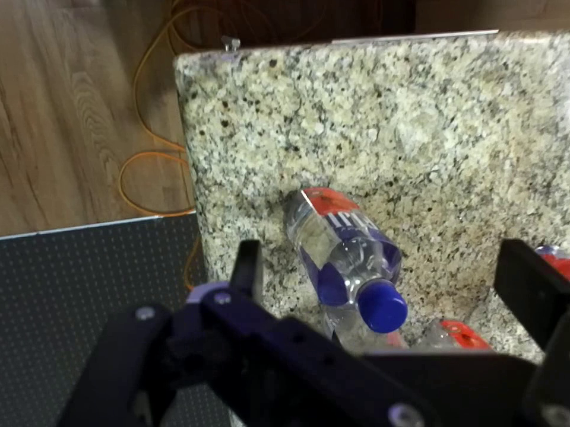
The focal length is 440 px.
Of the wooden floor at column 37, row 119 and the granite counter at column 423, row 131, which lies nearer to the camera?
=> the granite counter
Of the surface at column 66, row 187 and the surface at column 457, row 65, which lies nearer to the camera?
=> the surface at column 457, row 65
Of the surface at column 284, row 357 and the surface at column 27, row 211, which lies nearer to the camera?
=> the surface at column 284, row 357
